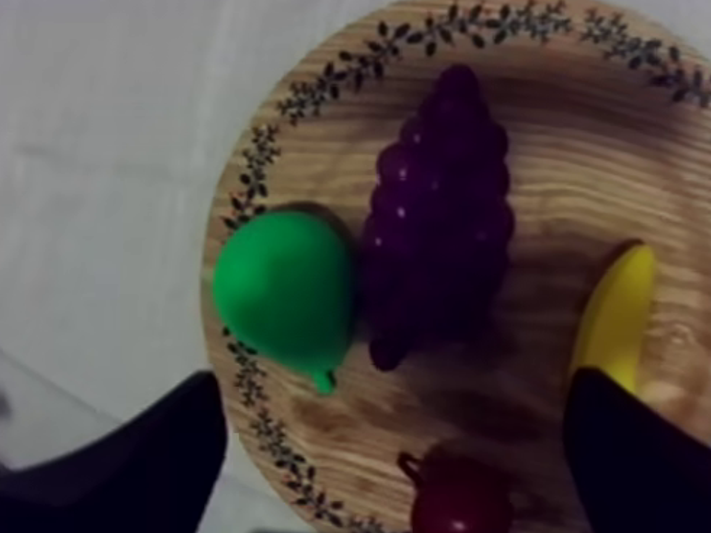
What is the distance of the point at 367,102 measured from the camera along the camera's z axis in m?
0.264

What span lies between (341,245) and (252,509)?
177 millimetres

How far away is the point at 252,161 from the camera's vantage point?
0.286 metres

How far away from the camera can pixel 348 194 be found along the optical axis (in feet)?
0.894

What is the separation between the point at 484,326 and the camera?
25.6cm

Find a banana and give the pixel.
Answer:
(617, 319)

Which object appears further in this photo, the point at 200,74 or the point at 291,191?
the point at 200,74

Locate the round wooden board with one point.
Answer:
(697,210)

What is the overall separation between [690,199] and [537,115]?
0.259ft

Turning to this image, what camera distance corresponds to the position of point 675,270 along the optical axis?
0.727ft

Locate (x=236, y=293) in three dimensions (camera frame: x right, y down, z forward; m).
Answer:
(-0.050, 0.011, 0.236)

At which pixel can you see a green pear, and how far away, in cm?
[284, 290], 23.5 cm

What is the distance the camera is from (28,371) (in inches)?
15.16

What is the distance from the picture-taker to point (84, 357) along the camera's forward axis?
1.170 feet

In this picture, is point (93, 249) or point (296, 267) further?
point (93, 249)

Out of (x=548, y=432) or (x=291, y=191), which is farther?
(x=291, y=191)

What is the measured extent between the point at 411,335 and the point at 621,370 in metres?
0.088

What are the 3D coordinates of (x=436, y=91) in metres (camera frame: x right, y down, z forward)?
(0.033, -0.072, 0.224)

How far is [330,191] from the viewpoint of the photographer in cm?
27.5

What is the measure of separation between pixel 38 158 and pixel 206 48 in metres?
0.164

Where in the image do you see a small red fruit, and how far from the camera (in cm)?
(458, 497), 22.7 cm
